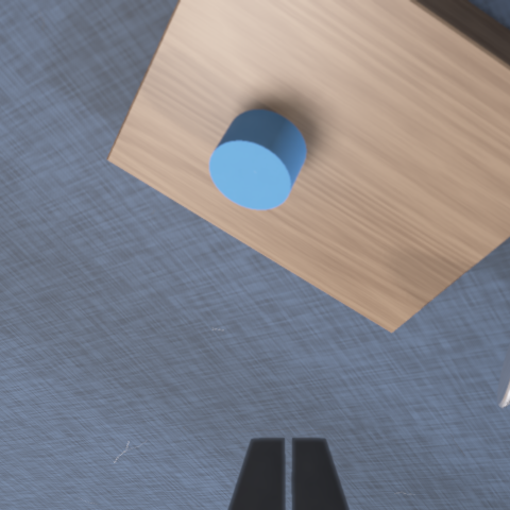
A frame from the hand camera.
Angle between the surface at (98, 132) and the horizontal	0 degrees
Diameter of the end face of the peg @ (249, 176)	2cm
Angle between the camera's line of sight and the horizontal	41 degrees
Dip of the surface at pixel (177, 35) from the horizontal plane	0 degrees
